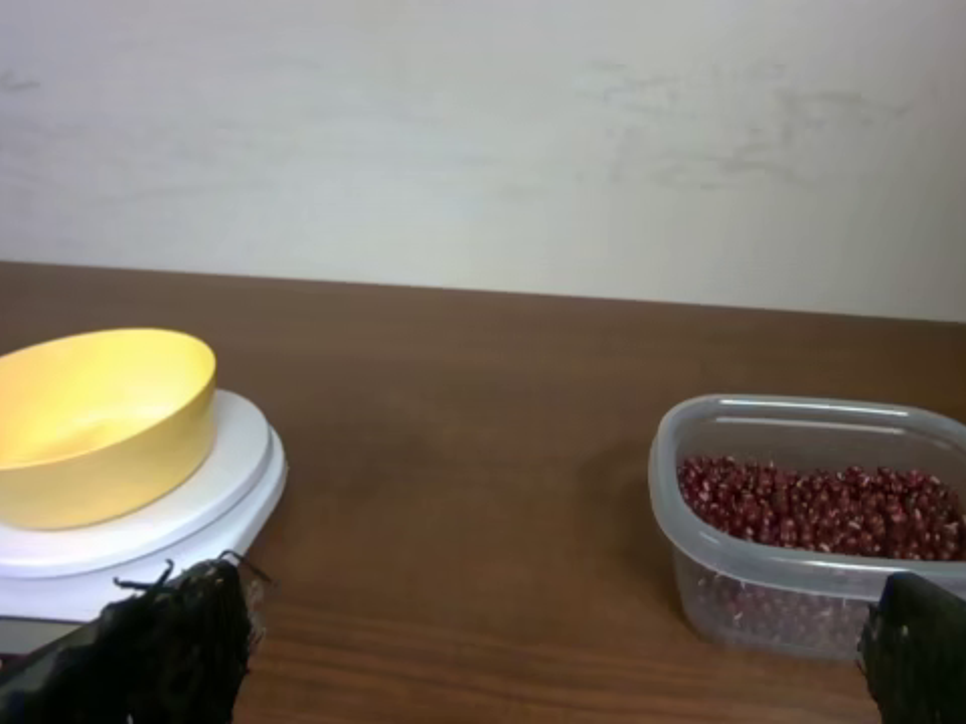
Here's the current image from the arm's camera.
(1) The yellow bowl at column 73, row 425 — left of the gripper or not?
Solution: yes
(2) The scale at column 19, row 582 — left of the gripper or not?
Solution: yes
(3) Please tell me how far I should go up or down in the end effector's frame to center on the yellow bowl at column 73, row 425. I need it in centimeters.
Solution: down 10.1 centimeters
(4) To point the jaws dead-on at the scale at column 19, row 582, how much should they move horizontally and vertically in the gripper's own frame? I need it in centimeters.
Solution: left 23.6 centimeters, down 13.1 centimeters
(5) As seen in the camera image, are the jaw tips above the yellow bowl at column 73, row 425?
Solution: no
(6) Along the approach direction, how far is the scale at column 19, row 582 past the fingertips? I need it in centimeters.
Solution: 14.0 centimeters
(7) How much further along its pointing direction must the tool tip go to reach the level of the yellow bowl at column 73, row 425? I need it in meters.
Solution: 0.223 meters
